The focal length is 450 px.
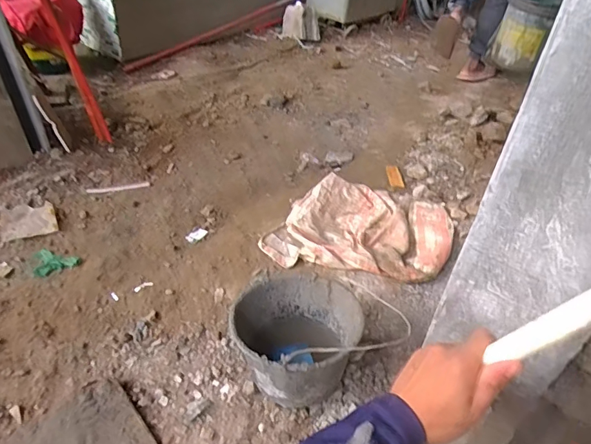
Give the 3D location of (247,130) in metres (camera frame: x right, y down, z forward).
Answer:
(-0.180, -0.345, 1.671)

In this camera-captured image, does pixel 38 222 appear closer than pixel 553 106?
No

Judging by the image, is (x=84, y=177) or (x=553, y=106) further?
(x=84, y=177)

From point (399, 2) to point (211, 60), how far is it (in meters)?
1.20

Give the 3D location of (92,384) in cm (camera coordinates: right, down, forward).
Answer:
(-41.5, 33.2, 91.1)

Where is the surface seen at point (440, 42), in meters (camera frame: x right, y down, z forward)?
(0.679, -0.836, 2.079)

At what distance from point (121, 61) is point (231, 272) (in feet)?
4.09

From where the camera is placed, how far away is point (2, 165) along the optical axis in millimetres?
1347

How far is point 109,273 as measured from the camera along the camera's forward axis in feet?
3.74

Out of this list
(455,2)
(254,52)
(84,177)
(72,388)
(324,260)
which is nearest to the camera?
(72,388)

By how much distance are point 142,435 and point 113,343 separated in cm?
25.1

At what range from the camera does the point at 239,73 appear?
2.01 m

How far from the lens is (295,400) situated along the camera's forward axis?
0.84 metres

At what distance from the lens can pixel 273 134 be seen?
1669mm

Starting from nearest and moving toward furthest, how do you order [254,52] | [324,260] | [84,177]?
[324,260], [84,177], [254,52]

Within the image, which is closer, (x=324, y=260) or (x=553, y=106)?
(x=553, y=106)

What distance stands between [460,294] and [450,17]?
1903mm

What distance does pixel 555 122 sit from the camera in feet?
1.05

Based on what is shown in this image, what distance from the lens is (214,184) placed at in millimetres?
1459

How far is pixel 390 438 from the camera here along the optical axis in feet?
1.25

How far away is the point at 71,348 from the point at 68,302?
13.4cm

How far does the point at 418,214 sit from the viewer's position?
4.259ft
